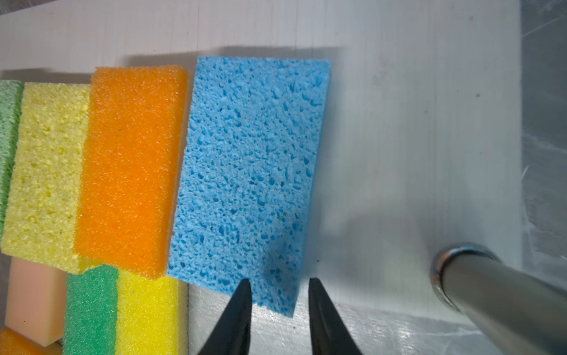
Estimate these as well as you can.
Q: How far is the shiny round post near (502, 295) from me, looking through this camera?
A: About 2.9in
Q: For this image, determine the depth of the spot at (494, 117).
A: About 3.9in
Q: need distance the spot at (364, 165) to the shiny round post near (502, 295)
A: About 2.6in
